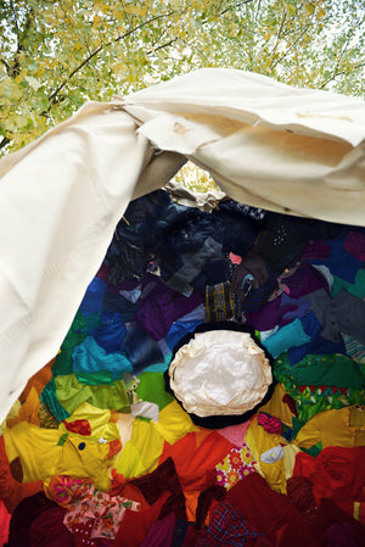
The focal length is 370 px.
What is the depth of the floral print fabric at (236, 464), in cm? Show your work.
Edges: (216, 479), (252, 454)
True size ≈ 31.1 cm
Size in the image = sqrt((252 - 216)^2 + (479 - 454)^2) = 44 px
Distance from the camera = focal length * true size / size in the image = 370 * 31.1 / 44 = 261.5 cm
